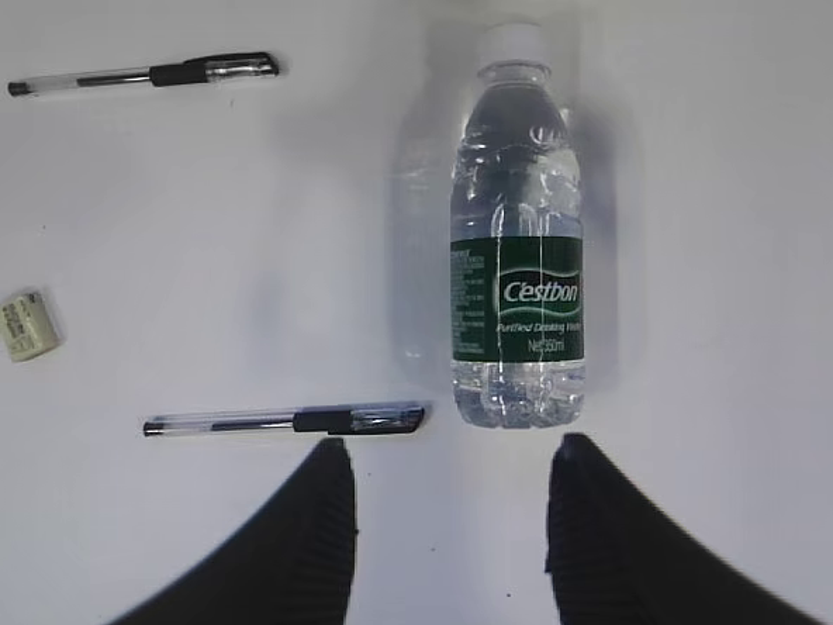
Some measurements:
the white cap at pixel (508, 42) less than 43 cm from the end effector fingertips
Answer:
Yep
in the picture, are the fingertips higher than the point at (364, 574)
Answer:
Yep
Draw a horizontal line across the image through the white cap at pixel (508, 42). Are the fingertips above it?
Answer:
Nope
